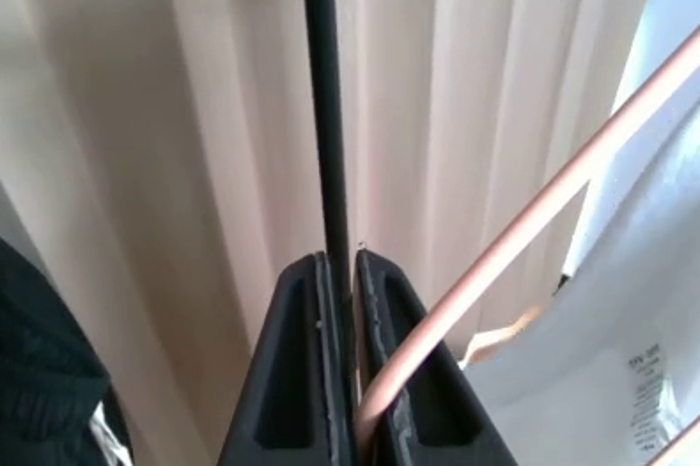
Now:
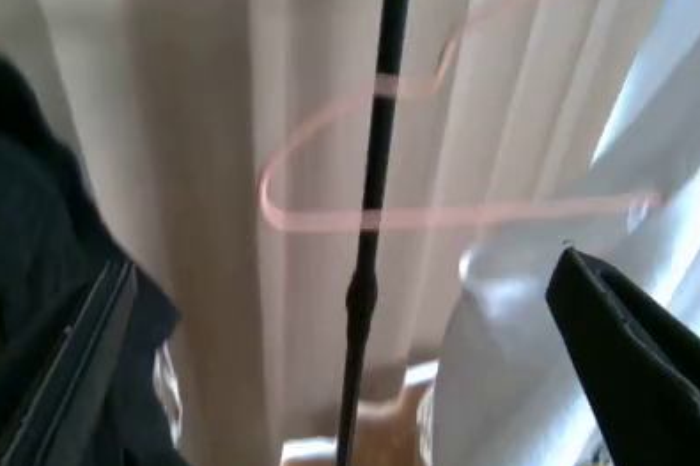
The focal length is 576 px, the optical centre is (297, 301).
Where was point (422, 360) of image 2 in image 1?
hidden
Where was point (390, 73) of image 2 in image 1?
[328, 71]
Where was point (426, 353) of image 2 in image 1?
hidden
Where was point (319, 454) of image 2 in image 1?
out of view
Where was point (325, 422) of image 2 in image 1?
hidden
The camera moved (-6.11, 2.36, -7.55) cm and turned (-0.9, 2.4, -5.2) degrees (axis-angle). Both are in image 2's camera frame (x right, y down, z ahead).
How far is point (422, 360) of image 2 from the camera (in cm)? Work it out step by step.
In image 1: hidden, so can't triangulate
Depth ≈ 129.5 cm
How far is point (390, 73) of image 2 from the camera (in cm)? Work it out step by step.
In image 1: (328, 71)
Lens distortion: small
Corrected for the turn = (328, 71) rotated by (0.9, -2.4, 5.2) degrees = (325, 64)
Disparity in x = 325 − 390 = -65 px
Pixels from centre = 325 − 297 = 28 px
Depth = (focal length × move right − pixels from centre × move ahead) ÷ disparity = (576 × (-6.11) − 28 × (-7.55)) ÷ (-65) = (-3519.36 − (-211.4)) ÷ (-65) = -3307.96 ÷ (-65) = 50.9 cm
